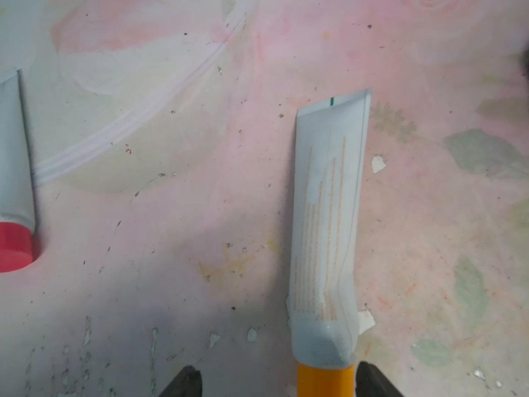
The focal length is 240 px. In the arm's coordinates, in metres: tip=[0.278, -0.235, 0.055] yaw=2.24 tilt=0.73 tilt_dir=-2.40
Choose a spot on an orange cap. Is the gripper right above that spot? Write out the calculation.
Orange cap: pixel (325, 389)
Spot straight below the gripper: (284, 342)
Error right in the picture: about 0.019 m
Error up in the picture: about -0.015 m
Picture right, in the arm's axes = (cos(yaw), sin(yaw)) = (cos(2.24), sin(2.24)) = (-0.620, 0.784)
Picture up, in the arm's axes = (-sin(yaw), cos(yaw)) = (-0.784, -0.620)
Move = error right * picture right + error up * picture up = 0.019 * (-0.620, 0.784) + (-0.015) * (-0.784, -0.620) = (0.000, 0.024) m
Goal = tip + move = (0.278, -0.235) + (0.000, 0.024) = (0.278, -0.211) m
Distance to move = sqrt(0.000^2 + 0.024^2) = 0.024 m
Lined up (within 0.02 m)? 0.024 >= 0.02, so no
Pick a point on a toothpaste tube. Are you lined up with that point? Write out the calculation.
Toothpaste tube: pixel (329, 224)
Spot straight below the gripper: (284, 342)
Error right in the picture: about 0.025 m
Error up in the picture: about 0.057 m
Picture right, in the arm's axes = (cos(yaw), sin(yaw)) = (cos(2.24), sin(2.24)) = (-0.620, 0.784)
Picture up, in the arm's axes = (-sin(yaw), cos(yaw)) = (-0.784, -0.620)
Move = error right * picture right + error up * picture up = 0.025 * (-0.620, 0.784) + 0.057 * (-0.784, -0.620) = (-0.060, -0.016) m
Goal = tip + move = (0.278, -0.235) + (-0.060, -0.016) = (0.218, -0.251) m
Distance to move = sqrt((-0.060)^2 + (-0.016)^2) = 0.062 m
Lined up (within 0.02 m)? 0.062 >= 0.02, so no
